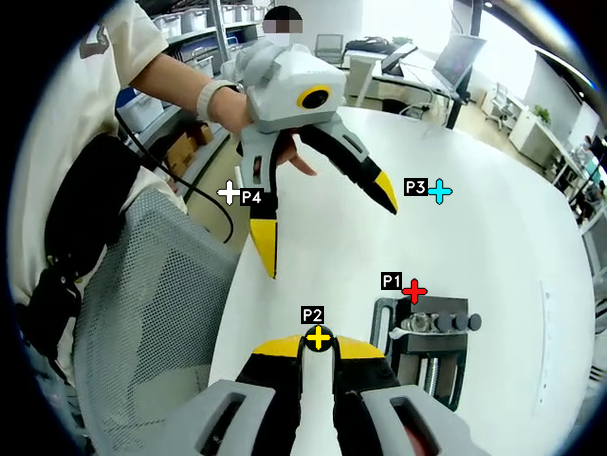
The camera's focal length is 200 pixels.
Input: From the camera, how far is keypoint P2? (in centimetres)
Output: About 11.8 cm.
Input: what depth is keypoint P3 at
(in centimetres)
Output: 30.7 cm from the camera.
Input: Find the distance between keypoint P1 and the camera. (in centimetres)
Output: Roughly 22.6 cm.
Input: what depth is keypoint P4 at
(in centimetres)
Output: Its depth is about 133.9 cm.
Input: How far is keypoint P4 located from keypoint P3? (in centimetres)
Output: That's roughly 135.2 cm.
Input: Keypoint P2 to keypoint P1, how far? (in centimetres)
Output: roughly 16.6 cm
